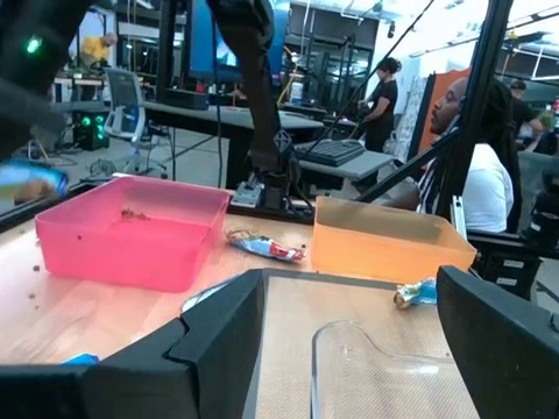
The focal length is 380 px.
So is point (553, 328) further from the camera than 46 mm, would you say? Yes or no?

Yes.

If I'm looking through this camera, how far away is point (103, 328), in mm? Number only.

383

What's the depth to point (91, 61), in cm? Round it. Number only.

388

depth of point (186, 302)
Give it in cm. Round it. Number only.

44

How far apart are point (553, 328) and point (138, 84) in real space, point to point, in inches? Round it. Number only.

144

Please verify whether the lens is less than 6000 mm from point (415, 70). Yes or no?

Yes.

